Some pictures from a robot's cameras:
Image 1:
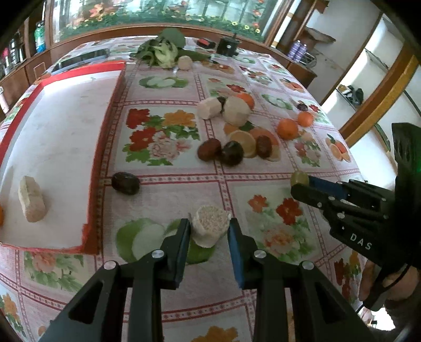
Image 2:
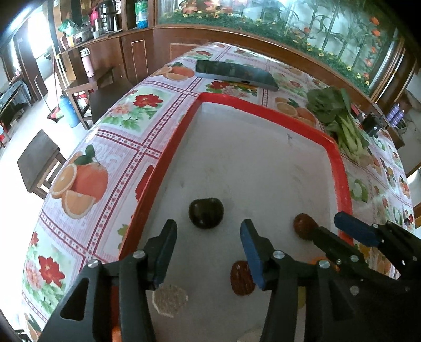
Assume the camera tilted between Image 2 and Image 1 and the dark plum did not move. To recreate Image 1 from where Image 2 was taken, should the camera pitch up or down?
down
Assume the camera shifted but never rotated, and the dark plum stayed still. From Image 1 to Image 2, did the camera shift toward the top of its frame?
yes
